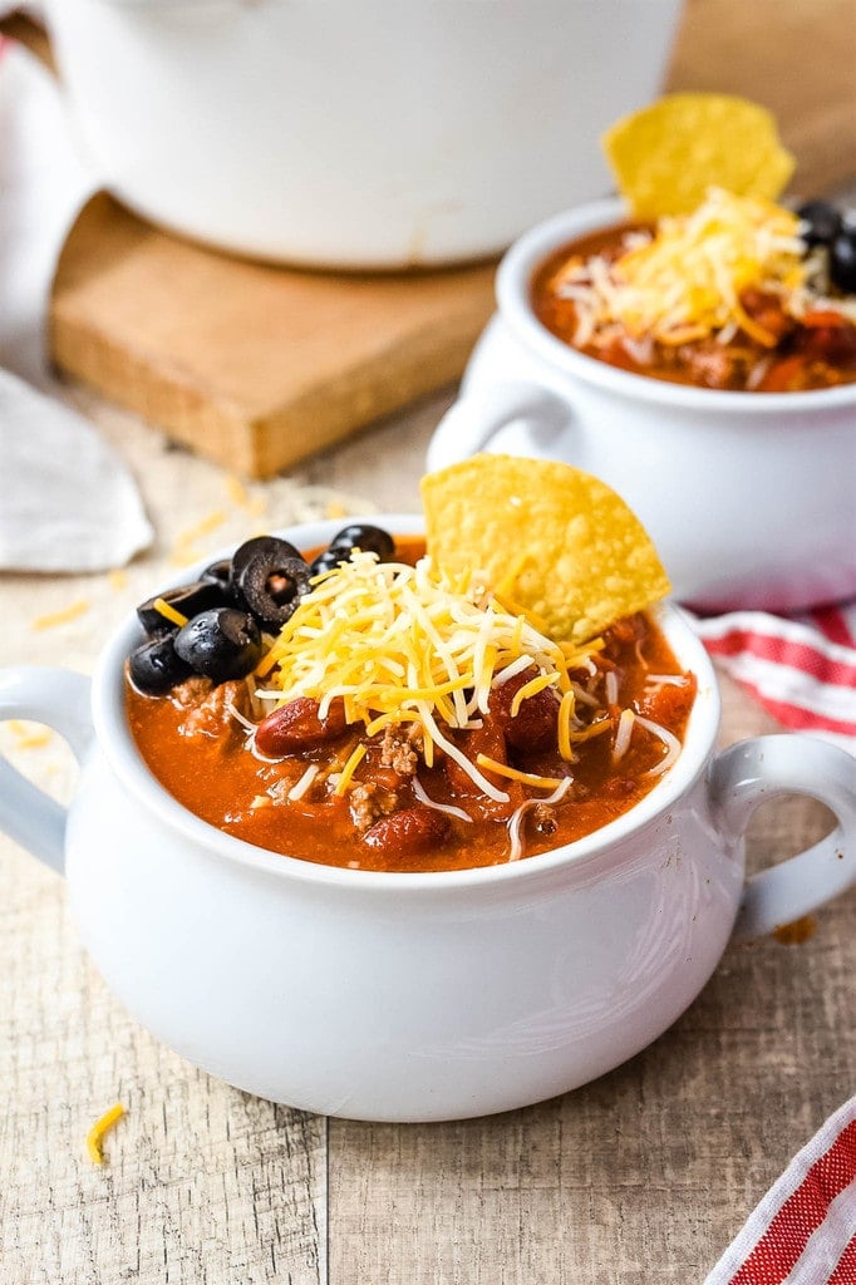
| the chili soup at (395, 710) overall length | 11 centimetres |
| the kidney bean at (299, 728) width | 1 centimetre |
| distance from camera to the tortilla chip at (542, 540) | 50 centimetres |
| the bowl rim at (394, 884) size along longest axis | 11 centimetres |
